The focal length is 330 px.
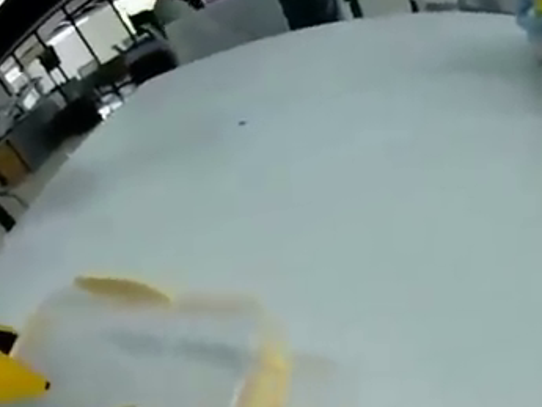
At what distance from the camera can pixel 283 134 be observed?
0.40 metres

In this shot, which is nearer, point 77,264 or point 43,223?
point 77,264

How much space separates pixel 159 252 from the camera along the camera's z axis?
0.996 ft

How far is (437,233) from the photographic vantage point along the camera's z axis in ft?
0.74

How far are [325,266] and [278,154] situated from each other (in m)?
0.17

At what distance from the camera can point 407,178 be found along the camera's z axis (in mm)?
278

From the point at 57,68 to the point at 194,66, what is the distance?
4.73 m

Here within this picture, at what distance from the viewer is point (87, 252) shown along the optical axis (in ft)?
1.16

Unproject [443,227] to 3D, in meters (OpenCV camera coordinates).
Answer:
(0.131, 0.011, 0.228)

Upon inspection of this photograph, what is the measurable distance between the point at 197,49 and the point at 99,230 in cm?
105.6

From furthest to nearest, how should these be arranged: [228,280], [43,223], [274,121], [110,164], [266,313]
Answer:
[110,164] → [43,223] → [274,121] → [228,280] → [266,313]

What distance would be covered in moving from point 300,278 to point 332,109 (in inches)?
10.34

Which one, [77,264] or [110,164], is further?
[110,164]

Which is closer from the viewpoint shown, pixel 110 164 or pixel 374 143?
pixel 374 143

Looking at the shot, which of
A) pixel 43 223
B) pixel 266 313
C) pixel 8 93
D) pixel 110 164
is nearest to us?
pixel 266 313

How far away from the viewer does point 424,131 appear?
0.33 meters

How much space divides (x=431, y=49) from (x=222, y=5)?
916 millimetres

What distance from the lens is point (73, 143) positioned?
3.98 meters

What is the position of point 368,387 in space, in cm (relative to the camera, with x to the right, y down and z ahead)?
(5.8, 9.7, 15.9)

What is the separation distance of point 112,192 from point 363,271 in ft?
1.25

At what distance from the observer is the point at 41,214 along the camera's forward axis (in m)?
0.52

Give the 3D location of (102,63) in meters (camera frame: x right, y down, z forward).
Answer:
(-2.539, -2.422, 4.611)

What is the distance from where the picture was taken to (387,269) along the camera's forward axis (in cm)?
21.5
